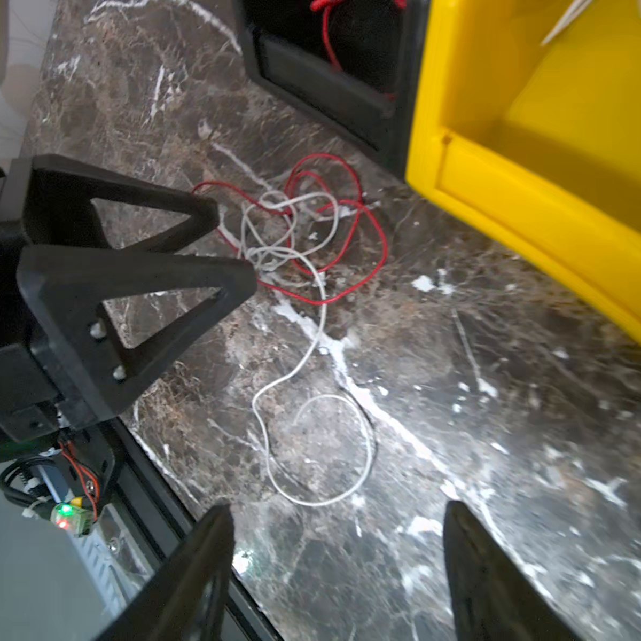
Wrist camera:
forward gripper travel left to the yellow bin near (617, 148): 9.7 centimeters.
sideways offset of the yellow bin from fingertips: Right: 11.2 centimeters.
